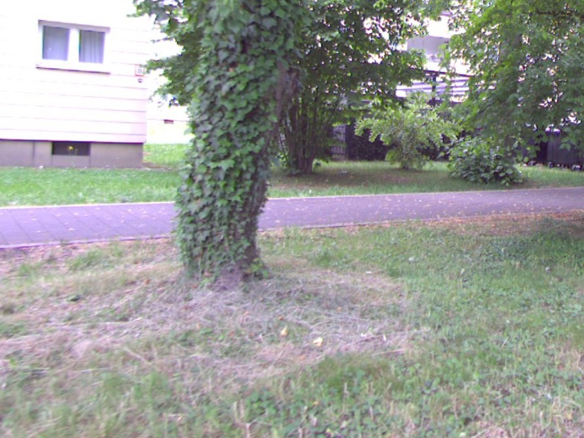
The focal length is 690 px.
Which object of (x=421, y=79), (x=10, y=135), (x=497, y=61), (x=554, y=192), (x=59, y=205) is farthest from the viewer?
(x=421, y=79)

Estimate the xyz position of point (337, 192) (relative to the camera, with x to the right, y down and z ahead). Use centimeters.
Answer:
(81, -45, 1196)

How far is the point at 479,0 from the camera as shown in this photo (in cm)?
679

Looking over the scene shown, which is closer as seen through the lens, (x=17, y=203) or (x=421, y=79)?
(x=17, y=203)

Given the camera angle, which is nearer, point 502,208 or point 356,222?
point 356,222

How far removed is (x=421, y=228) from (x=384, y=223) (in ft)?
2.06

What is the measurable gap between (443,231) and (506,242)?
103 cm

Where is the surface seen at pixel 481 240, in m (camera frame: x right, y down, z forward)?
(2.07, 0.24, 7.32)

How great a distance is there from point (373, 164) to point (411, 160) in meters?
1.07

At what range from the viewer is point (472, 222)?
900cm

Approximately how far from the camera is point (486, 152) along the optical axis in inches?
597

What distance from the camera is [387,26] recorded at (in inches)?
643

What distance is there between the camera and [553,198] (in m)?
11.5

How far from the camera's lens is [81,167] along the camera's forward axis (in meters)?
15.7

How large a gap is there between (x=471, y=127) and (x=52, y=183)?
744cm

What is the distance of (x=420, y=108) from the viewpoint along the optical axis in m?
18.0

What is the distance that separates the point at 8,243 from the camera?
7.06 metres

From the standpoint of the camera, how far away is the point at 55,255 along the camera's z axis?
22.0ft

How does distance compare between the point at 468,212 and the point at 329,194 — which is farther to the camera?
the point at 329,194

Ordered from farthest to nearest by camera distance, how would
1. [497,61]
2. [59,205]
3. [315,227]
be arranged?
[59,205] → [315,227] → [497,61]

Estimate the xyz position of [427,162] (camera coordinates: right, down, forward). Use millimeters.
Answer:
(3638, -1425, 17997)

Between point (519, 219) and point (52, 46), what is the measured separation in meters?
11.7

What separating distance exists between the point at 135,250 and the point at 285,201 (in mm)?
4156
